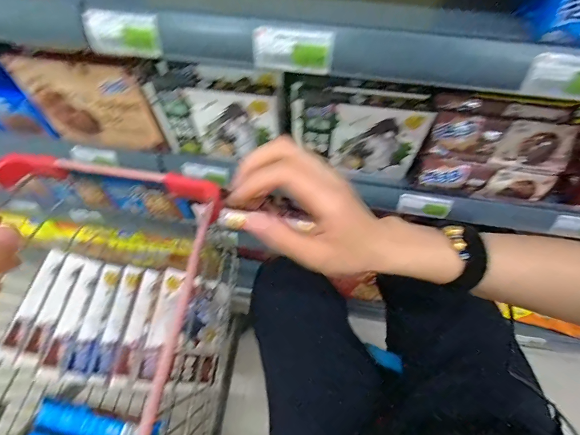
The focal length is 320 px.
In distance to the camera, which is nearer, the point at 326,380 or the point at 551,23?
the point at 551,23

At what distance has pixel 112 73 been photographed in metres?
0.435

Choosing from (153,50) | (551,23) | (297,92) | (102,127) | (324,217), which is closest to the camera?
(324,217)

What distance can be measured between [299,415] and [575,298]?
0.429m

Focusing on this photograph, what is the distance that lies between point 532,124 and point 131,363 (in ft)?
2.245

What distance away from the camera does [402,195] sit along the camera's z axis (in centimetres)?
53.2

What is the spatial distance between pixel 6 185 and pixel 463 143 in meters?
0.687

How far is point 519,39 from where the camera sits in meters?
0.308

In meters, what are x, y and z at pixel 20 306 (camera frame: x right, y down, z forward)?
(-0.448, 0.149, 0.534)

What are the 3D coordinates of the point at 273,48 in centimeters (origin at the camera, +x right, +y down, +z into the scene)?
(-1.7, -17.7, 33.7)

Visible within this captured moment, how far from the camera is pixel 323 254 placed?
24.0 centimetres

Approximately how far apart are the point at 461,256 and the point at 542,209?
357mm

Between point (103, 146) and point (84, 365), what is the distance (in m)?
0.358

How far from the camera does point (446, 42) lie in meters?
0.334

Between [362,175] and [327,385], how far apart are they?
0.366 meters

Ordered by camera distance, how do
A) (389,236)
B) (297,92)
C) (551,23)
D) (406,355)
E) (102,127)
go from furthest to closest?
(406,355)
(102,127)
(297,92)
(551,23)
(389,236)

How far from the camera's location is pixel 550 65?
318mm

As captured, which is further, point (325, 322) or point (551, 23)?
point (325, 322)

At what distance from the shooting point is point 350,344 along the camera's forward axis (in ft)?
1.929

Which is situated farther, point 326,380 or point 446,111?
point 326,380

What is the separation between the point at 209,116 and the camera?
47.3 cm

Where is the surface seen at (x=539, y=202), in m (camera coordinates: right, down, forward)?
(0.387, -0.023, 0.498)

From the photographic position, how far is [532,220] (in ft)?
1.724
